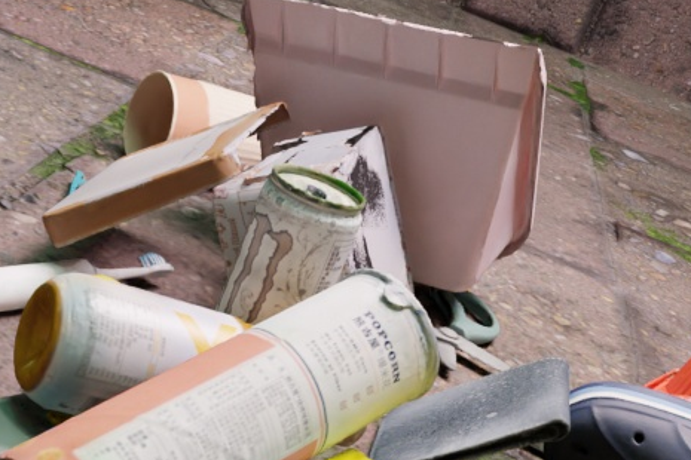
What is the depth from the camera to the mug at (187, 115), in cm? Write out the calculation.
Edges: (122, 129), (260, 150)
True span parallel to the image plane ≈ 11.8 cm
Apparent span = √((260 - 122)² + (150 - 129)²) = 140 px
Focal length ≈ 1360 px
Distance from the camera = focal length · true span / apparent span = 1360 · 11.8 / 140 = 114.6 cm
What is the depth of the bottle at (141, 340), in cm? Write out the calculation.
Edges: (31, 401), (219, 311)
True span parallel to the image plane ≈ 10.6 cm
Apparent span = √((219 - 31)² + (401 - 311)²) = 208 px
Distance from the camera = focal length · true span / apparent span = 1360 · 10.6 / 208 = 69.3 cm
